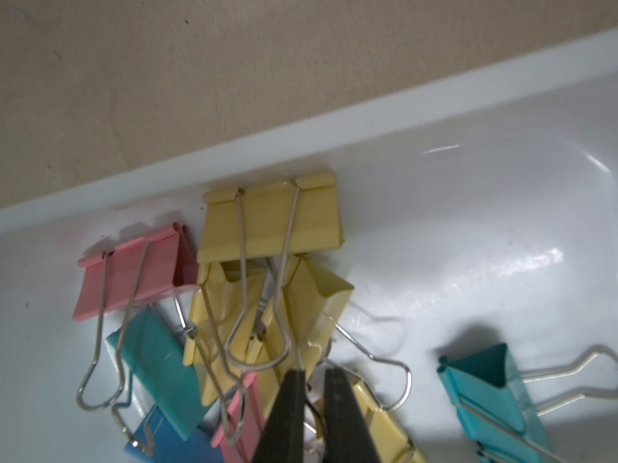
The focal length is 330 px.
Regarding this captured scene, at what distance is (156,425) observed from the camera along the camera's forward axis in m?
0.154

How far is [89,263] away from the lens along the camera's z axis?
143 mm

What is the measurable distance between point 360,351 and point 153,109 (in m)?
0.116

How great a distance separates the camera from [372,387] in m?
0.137

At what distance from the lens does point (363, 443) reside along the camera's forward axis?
7.0 cm

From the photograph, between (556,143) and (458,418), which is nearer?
(556,143)

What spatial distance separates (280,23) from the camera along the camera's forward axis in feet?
0.332

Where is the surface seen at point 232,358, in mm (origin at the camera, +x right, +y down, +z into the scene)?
(-27, 41, 122)

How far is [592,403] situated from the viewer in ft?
0.400

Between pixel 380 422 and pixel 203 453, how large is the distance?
0.080 m

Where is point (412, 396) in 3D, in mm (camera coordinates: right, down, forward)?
(41, 61, 136)

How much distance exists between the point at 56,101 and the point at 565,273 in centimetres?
19.3

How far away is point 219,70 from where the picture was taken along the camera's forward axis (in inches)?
4.32

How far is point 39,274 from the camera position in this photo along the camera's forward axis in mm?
138

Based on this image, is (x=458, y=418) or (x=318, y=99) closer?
(x=318, y=99)

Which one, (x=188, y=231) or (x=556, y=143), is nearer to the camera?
(x=556, y=143)

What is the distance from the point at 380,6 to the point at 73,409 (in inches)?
7.27

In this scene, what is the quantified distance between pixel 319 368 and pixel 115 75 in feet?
0.429

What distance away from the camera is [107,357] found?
15.6 cm

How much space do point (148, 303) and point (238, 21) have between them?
0.355 ft

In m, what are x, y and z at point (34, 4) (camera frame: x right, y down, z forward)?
(-0.099, -0.077, 0.115)
